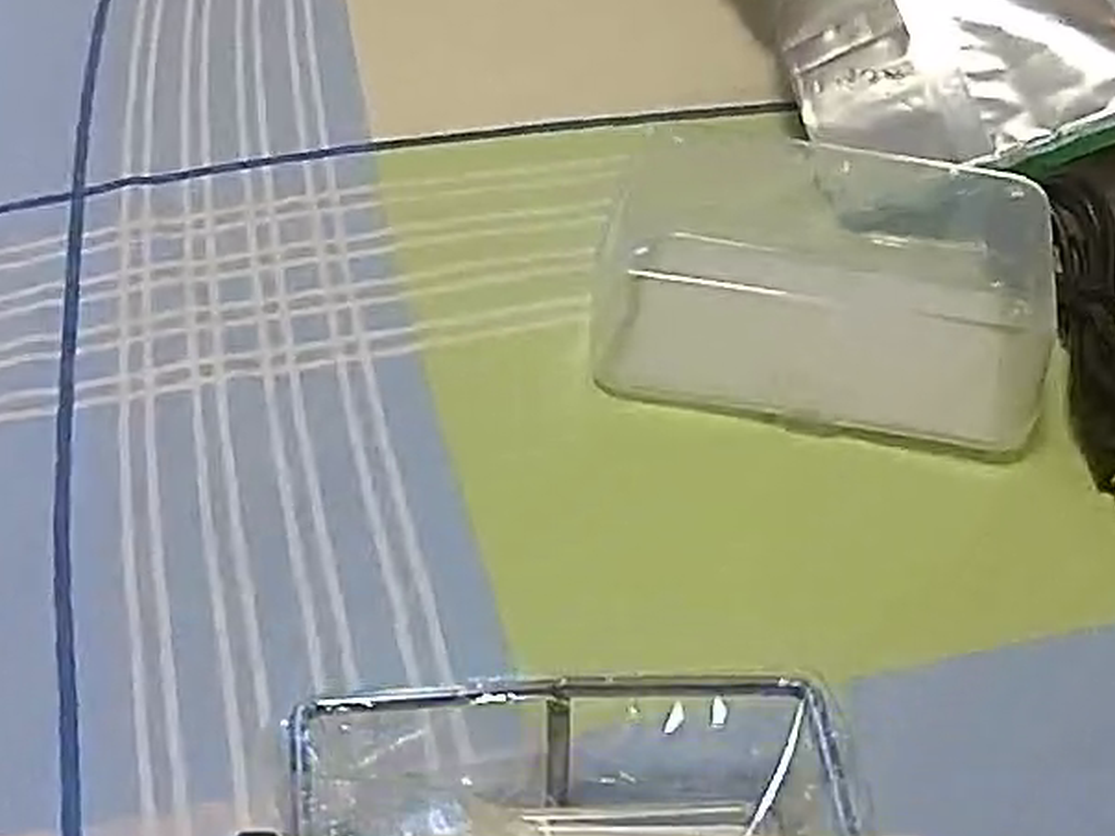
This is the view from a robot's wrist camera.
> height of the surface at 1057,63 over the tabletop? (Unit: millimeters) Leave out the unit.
33
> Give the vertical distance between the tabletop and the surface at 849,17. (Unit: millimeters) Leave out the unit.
29
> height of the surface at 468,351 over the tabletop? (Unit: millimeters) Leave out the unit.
0
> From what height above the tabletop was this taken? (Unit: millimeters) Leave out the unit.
178
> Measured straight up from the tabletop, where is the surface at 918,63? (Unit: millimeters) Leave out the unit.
26
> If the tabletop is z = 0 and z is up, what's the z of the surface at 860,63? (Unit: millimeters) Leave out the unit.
22
